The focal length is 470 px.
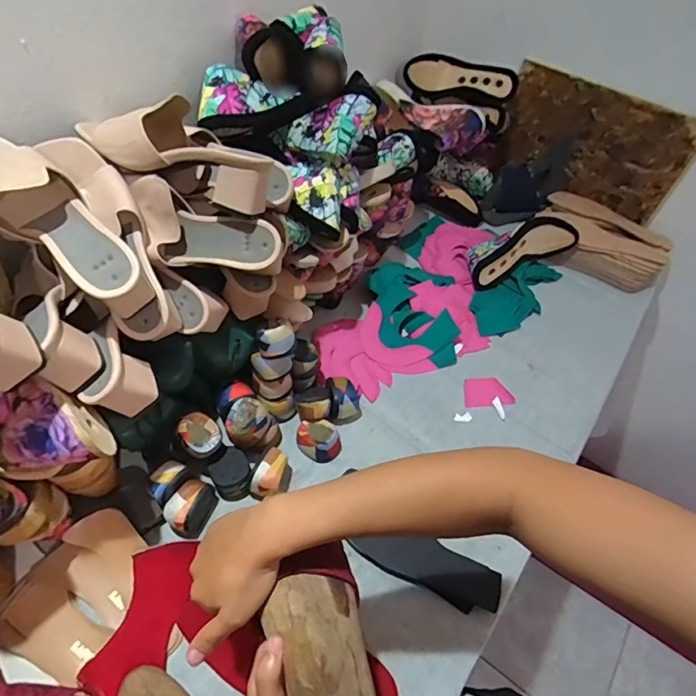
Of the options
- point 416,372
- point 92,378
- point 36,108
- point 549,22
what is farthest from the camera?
point 549,22

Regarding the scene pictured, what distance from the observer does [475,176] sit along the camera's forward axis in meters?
1.050

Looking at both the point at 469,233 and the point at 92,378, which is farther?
the point at 469,233

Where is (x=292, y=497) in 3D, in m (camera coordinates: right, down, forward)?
(-0.045, 0.121, 0.375)

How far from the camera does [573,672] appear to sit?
3.678 ft

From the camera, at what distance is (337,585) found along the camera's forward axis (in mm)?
374

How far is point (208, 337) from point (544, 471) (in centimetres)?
44.1

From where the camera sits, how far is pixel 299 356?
2.252ft

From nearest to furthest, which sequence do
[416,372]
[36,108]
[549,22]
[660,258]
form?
[36,108], [416,372], [660,258], [549,22]

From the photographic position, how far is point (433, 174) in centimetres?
101.1

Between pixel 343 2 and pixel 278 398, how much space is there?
90.9 centimetres

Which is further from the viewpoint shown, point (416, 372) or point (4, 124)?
point (416, 372)

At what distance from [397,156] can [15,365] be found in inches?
26.33

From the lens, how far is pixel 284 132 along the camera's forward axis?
2.354ft

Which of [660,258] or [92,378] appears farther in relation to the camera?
[660,258]

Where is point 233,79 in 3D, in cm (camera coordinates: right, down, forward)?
(-15.1, -35.3, 63.5)

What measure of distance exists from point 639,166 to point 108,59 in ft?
3.197

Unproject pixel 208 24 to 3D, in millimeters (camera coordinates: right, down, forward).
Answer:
(-189, -437, 654)

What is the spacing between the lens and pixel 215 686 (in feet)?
1.581

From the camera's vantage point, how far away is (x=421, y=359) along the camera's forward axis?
0.783 meters

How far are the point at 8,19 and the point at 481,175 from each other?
852 mm

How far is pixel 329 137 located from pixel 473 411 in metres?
0.455

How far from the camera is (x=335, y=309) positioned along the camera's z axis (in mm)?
888
